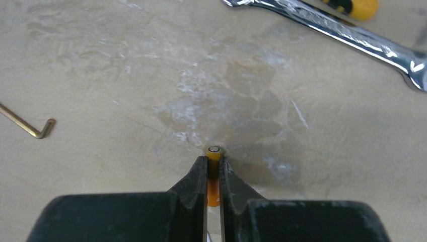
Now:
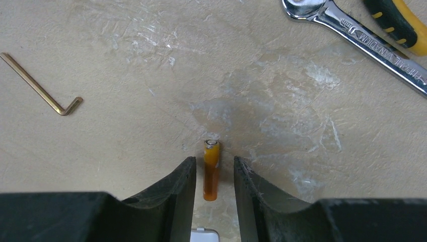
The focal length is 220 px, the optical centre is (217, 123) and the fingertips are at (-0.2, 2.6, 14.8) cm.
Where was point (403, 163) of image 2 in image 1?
[374, 132]
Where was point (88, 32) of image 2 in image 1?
[46, 55]
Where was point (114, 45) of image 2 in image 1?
[73, 64]
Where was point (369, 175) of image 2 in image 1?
[343, 150]
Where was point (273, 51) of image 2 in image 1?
[220, 42]
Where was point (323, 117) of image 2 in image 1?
[284, 99]
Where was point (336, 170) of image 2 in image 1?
[308, 151]
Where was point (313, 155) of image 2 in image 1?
[282, 138]
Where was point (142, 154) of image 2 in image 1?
[120, 163]
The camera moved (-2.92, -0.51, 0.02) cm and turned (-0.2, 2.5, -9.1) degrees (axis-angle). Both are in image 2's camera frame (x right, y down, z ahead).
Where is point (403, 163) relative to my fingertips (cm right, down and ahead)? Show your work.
In image 1: (374, 132)
Lens distortion: small
Without the rotation = (374, 132) rotated by (0.2, -2.5, 9.1) degrees = (357, 154)
Shift in x = 357 - 403 = -46 px
Pixels from centre = 357 - 217 = 140 px
Depth = (focal length * move right - pixels from centre * move ahead) / shift = (220 * (-2.92) - 140 * 0.02) / (-46) = (-642.4 - 2.8) / (-46) = -645.2 / (-46) = 14.0 cm
Right of the camera ≈ 12.1 cm
Down from the camera ≈ 2.5 cm
From the fingertips = (right, down, depth) - fingertips = (12.1, 2.5, 14.0) - (-0.2, 2.6, 14.8) = (12.3, -0.1, -0.8) cm
Between the fingers? no
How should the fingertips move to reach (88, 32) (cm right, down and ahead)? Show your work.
In image 1: (46, 55)
Lens distortion: small
Without the rotation = (46, 55) rotated by (0.2, -2.5, 9.1) degrees = (44, 24)
Shift in x = 44 - 88 = -44 px
Pixels from centre = 44 - 217 = -173 px
Depth = (focal length * move right - pixels from centre * move ahead) / shift = (220 * (-2.92) - (-173) * 0.02) / (-44) = (-642.4 - (-3.46)) / (-44) = -638.94 / (-44) = 14.5 cm
Right of the camera ≈ -8.7 cm
Down from the camera ≈ -6.2 cm
From the fingertips = (right, down, depth) - fingertips = (-8.7, -6.2, 14.5) - (-0.2, 2.6, 14.8) = (-8.5, -8.8, -0.3) cm
Between the fingers? no
